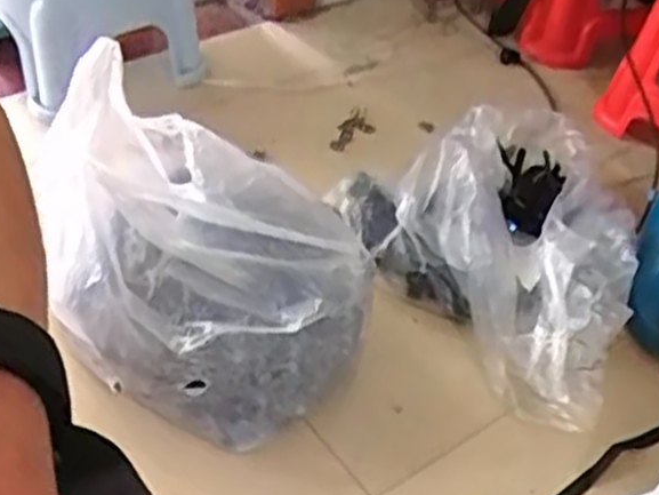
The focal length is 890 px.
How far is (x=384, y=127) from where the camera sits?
125.6 cm

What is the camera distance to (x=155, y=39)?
1229 millimetres

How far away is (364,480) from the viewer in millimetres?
813

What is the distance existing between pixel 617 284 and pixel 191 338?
0.453 m

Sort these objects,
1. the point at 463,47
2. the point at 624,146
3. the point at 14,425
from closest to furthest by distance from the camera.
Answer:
the point at 14,425 → the point at 624,146 → the point at 463,47

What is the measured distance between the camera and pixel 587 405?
84.0 centimetres

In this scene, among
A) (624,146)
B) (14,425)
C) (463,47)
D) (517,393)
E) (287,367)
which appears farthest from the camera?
(463,47)

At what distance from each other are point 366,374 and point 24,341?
2.311ft

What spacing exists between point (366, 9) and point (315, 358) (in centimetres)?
84.0

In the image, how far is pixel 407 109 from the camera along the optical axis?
1301mm

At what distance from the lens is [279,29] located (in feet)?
4.628

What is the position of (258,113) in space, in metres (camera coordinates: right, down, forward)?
(-0.099, -0.187, 1.264)

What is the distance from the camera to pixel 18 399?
23.2 centimetres

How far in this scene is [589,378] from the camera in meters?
0.852

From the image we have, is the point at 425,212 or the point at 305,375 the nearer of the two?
the point at 305,375

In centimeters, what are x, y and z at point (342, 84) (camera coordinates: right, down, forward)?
(1.8, -23.1, 127.5)

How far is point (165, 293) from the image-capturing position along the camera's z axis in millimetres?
829

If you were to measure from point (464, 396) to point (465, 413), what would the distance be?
2.1cm

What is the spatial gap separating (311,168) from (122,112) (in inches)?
12.88

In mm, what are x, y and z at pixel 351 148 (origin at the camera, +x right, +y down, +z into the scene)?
(29, -131, 1184)

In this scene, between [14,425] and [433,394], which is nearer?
[14,425]

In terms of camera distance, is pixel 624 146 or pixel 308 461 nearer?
pixel 308 461

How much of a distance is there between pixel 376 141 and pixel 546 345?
48.7 centimetres
